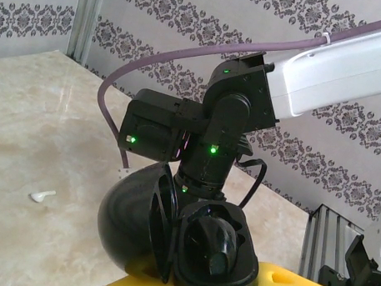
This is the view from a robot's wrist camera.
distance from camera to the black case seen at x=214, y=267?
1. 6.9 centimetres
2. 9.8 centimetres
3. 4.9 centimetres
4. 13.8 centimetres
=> 1. 6.9 centimetres
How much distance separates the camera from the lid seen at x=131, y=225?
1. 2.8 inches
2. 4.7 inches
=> 1. 2.8 inches
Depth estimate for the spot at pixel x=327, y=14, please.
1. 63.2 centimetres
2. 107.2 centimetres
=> 1. 63.2 centimetres
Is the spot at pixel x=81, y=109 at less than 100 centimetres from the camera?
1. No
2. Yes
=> 2. Yes
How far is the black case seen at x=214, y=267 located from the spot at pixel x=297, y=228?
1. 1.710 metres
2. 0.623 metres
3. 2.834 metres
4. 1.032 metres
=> 2. 0.623 metres
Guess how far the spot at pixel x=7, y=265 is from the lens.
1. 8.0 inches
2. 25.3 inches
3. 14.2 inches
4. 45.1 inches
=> 3. 14.2 inches
